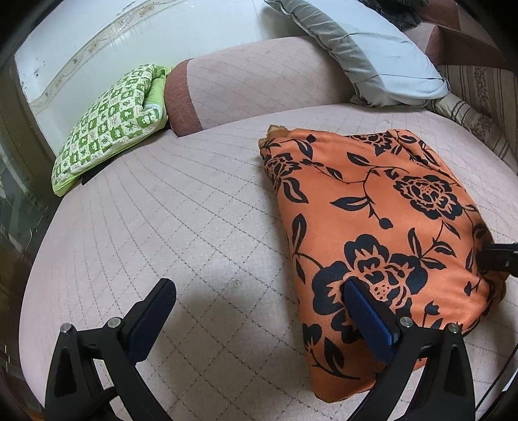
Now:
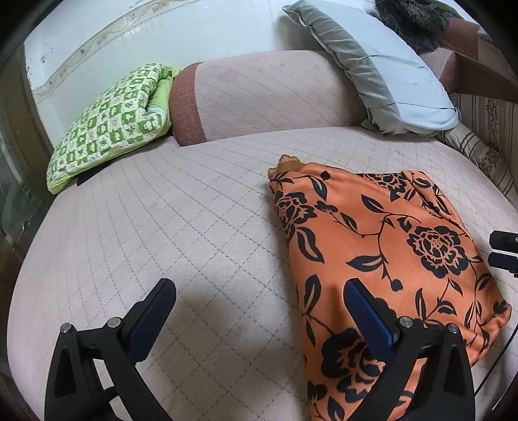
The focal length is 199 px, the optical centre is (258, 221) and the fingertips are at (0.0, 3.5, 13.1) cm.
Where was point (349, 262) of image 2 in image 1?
[333, 202]
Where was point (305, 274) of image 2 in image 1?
[291, 215]
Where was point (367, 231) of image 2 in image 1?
[353, 179]
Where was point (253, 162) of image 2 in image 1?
[245, 140]
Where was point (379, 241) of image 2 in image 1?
[364, 186]
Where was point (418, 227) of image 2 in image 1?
[405, 176]
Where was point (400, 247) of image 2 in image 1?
[387, 191]
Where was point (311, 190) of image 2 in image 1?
[297, 151]
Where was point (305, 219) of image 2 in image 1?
[290, 171]
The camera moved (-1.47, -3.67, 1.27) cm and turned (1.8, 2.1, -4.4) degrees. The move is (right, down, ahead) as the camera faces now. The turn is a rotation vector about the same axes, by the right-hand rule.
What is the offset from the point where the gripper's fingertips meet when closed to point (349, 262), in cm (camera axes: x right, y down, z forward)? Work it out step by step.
Same point in image 1: (333, 202)
Lens distortion: too large to triangulate
Depth: about 13.7 cm
Right of the camera: about 6.9 cm
Down from the camera: about 3.0 cm
From the fingertips = (right, down, depth) - fingertips = (6.9, 3.0, 13.7) - (0.0, 3.5, 13.1) = (6.9, -0.5, 0.6) cm
If I closed now, would that point be between the fingertips? no
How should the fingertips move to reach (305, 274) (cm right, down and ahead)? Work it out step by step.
Same point in image 1: (291, 215)
Lens distortion: small
Without the rotation = (291, 215) rotated by (-1.8, -2.1, 4.4) degrees = (284, 224)
Disparity in y = 224 - 274 = -50 px
Pixels from centre = 224 - 221 = 3 px
Depth = (focal length * move down - pixels from centre * move ahead) / disparity = (199 * (-3.67) - 3 * 1.27) / (-50) = (-730.33 - 3.81) / (-50) = -734.14 / (-50) = 14.7 cm
Right of the camera: about 3.6 cm
Down from the camera: about 4.1 cm
From the fingertips = (right, down, depth) - fingertips = (3.6, 4.1, 14.7) - (0.0, 3.5, 13.1) = (3.6, 0.6, 1.6) cm
If I closed now, would that point be between the fingertips? maybe
